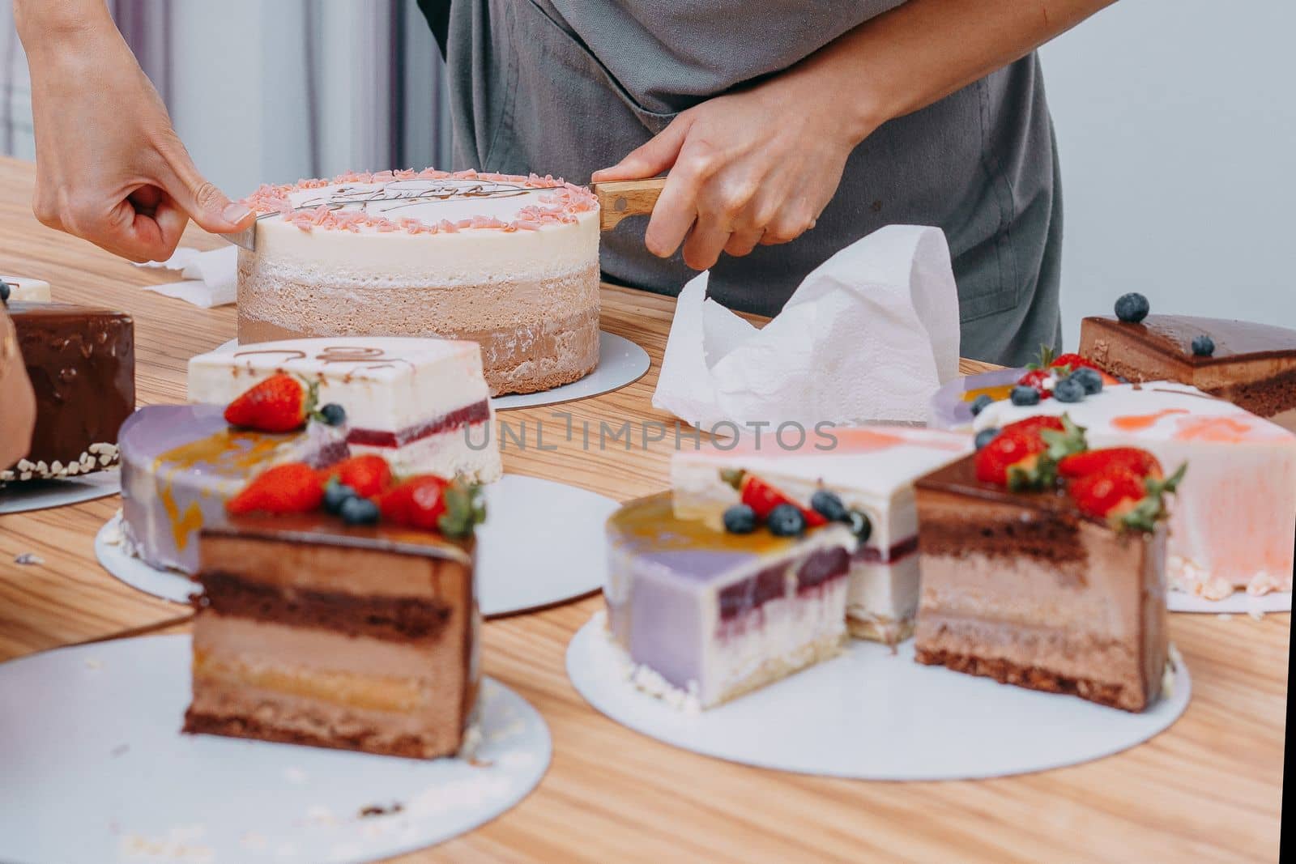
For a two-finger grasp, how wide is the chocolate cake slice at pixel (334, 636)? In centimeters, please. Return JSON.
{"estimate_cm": 9.6}
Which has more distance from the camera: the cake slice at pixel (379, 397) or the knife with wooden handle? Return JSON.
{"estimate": "knife with wooden handle"}
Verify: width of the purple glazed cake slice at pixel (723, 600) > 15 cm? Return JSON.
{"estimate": false}
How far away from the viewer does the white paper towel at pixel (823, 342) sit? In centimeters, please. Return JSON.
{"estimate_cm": 107.1}
